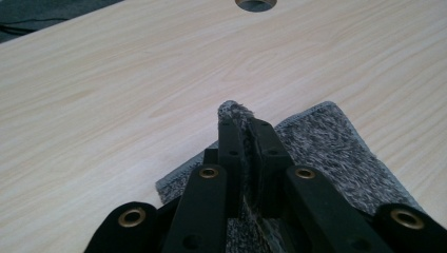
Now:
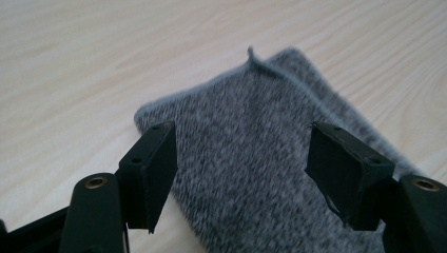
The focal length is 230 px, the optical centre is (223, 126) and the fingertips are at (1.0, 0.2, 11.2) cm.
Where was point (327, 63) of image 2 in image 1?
[362, 119]
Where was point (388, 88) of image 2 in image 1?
[431, 150]
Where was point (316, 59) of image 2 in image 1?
[351, 114]
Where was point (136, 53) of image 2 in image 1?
[170, 101]
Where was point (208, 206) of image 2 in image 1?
out of view
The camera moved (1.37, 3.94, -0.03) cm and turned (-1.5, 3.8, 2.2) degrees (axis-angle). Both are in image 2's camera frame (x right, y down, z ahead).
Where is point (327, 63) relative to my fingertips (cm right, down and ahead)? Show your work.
Match in image 1: (362, 119)
Lens distortion: small
Without the rotation = (362, 119) rotated by (1.5, -3.8, -2.2) degrees = (342, 108)
Shift in y = 108 − 63 = 45 px
Pixels from centre = 108 − 126 = -18 px
Depth = (focal length × move down − pixels from centre × move ahead) / shift = (230 × 3.94 − (-18) × (-0.03)) / 45 = (906.2 − 0.54) / 45 = 905.66 / 45 = 20.1 cm
Right of the camera = (x − centre x) × depth / focal length = (327 − 223) × 20.1 / 230 = 9.1 cm
Down from the camera = (y − centre y) × depth / focal length = (63 − 126) × 20.1 / 230 = -5.5 cm
Offset = (right, down, depth) − fingertips = (9.1, -5.5, 20.1) − (1.0, 0.2, 11.2) = (8.1, -5.7, 8.9) cm
Would closing now pinch that exact spot? no
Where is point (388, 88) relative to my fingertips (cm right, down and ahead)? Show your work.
Match in image 1: (431, 150)
Lens distortion: small
Without the rotation = (431, 150) rotated by (1.5, -3.8, -2.2) degrees = (405, 136)
Shift in y = 136 − 88 = 48 px
Pixels from centre = 136 − 126 = 10 px
Depth = (focal length × move down − pixels from centre × move ahead) / shift = (230 × 3.94 − 10 × (-0.03)) / 48 = (906.2 − (-0.3)) / 48 = 906.5 / 48 = 18.9 cm
Right of the camera ≈ 13.7 cm
Down from the camera ≈ -3.2 cm
Offset = (right, down, depth) − fingertips = (13.7, -3.2, 18.9) − (1.0, 0.2, 11.2) = (12.7, -3.4, 7.7) cm
Would closing now pinch that exact spot? no
